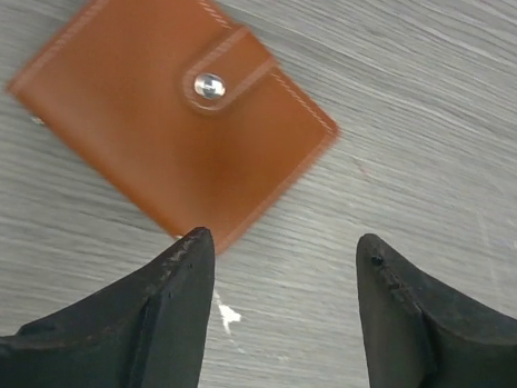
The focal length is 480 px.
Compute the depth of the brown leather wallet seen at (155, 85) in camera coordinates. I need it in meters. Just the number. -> 0.183
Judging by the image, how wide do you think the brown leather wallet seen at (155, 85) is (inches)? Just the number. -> 4.0
